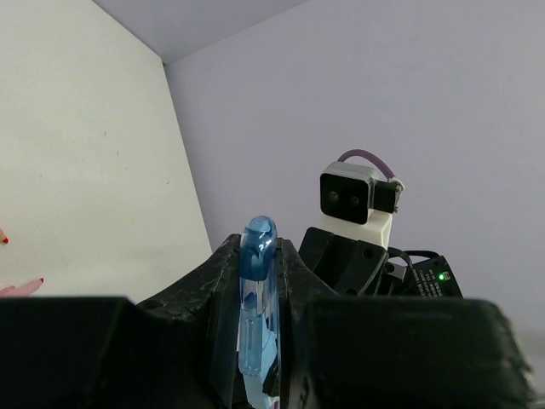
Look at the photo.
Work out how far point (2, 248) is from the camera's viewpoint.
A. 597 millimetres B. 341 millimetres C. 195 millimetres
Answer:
B
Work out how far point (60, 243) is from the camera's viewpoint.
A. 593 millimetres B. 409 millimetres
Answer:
B
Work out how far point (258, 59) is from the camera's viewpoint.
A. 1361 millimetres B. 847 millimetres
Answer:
B
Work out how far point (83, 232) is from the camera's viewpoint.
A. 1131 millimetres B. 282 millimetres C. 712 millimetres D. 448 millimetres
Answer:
D
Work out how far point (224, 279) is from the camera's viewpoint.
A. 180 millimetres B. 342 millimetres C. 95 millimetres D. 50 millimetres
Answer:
C
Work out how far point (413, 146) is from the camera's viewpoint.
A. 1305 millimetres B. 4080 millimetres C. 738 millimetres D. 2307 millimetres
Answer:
C
